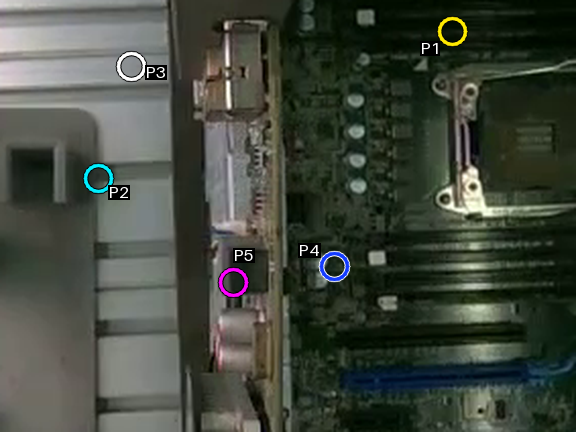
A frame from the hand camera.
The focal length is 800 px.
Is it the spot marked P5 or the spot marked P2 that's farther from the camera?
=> the spot marked P2
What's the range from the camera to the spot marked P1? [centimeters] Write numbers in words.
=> forty-one centimetres
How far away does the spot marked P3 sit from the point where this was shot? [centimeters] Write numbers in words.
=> forty-one centimetres
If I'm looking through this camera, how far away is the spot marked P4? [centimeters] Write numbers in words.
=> forty centimetres
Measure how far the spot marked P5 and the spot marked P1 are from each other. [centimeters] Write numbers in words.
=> thirty centimetres
